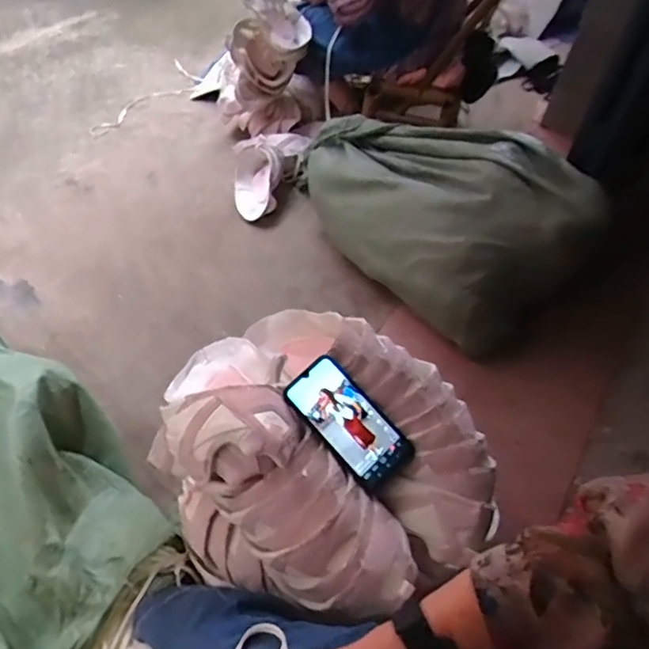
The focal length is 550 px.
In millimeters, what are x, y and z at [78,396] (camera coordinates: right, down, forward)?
(-424, 124, 944)

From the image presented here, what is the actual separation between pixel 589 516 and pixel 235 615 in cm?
34.7

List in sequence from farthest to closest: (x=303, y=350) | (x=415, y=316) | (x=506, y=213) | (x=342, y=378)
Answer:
(x=415, y=316), (x=506, y=213), (x=303, y=350), (x=342, y=378)

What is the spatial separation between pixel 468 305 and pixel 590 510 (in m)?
0.837

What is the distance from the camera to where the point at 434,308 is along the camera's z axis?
4.179ft

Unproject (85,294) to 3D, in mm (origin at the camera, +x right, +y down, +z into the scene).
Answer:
(-624, -80, 1431)

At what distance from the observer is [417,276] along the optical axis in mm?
1280

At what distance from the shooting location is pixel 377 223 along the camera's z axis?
4.244ft

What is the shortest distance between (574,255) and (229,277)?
0.844 m

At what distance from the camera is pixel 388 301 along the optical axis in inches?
55.92

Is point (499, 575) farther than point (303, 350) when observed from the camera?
No

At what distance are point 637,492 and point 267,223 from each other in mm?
1385

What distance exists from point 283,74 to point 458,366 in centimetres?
110.2

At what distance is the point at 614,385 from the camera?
125.4 cm

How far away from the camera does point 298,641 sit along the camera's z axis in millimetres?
494

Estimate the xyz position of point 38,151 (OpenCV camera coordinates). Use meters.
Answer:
(-0.960, -0.580, 1.837)

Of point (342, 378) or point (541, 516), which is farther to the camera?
point (541, 516)

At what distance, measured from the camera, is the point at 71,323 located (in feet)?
4.455

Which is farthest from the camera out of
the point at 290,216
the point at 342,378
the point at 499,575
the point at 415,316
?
the point at 290,216

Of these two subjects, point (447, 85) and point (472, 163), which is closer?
point (472, 163)

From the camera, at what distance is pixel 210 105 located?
2.095 meters

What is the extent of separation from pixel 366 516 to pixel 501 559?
0.253 m

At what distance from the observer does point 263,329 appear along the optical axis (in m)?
0.882
